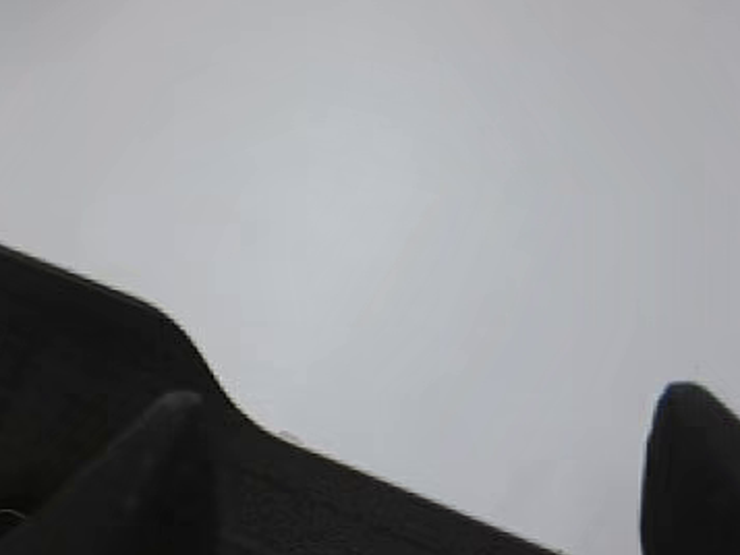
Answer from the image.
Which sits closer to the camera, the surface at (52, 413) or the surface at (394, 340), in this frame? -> the surface at (394, 340)
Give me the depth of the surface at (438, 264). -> 32.9 centimeters
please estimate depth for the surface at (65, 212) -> 34.8 centimeters
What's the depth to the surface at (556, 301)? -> 32.2 centimeters
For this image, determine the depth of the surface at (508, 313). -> 32.2 centimeters
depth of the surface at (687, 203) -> 32.8 centimeters
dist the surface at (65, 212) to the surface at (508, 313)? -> 15.1 centimeters
